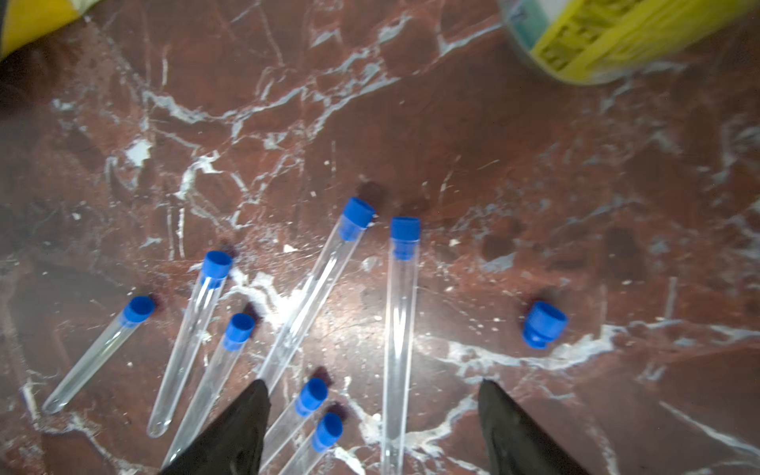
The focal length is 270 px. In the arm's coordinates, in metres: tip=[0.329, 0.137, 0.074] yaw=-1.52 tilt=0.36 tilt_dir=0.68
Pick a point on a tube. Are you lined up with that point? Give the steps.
Tube: pixel (141, 305)
Spot straight below the gripper: (396, 310)
Gap right in the picture ≈ -0.182 m
Gap up in the picture ≈ -0.013 m
Picture right, in the arm's axes = (cos(yaw), sin(yaw)) = (cos(-1.52), sin(-1.52)) = (0.051, -0.999)
Picture up, in the arm's axes = (-sin(yaw), cos(yaw)) = (0.999, 0.051)
Move = gap right × picture right + gap up × picture up = -0.182 × (0.051, -0.999) + (-0.013) × (0.999, 0.051) = (-0.022, 0.181) m
Target = tip + move = (0.329, 0.137) + (-0.022, 0.181) = (0.307, 0.318) m
Length of the move = √((-0.022)² + 0.181²) = 0.182 m
Lined up (within 0.02 m)? 0.182 ≥ 0.02, so no
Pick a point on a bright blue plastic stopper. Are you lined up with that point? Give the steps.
Bright blue plastic stopper: pixel (241, 323)
Spot straight below the gripper: (396, 310)
Gap right in the picture ≈ -0.099 m
Gap up in the picture ≈ -0.016 m
Picture right, in the arm's axes = (cos(yaw), sin(yaw)) = (cos(-1.52), sin(-1.52)) = (0.051, -0.999)
Picture up, in the arm's axes = (-sin(yaw), cos(yaw)) = (0.999, 0.051)
Move = gap right × picture right + gap up × picture up = -0.099 × (0.051, -0.999) + (-0.016) × (0.999, 0.051) = (-0.021, 0.098) m
Target = tip + move = (0.329, 0.137) + (-0.021, 0.098) = (0.308, 0.235) m
Length of the move = √((-0.021)² + 0.098²) = 0.100 m
Lined up (within 0.02 m)? 0.100 ≥ 0.02, so no
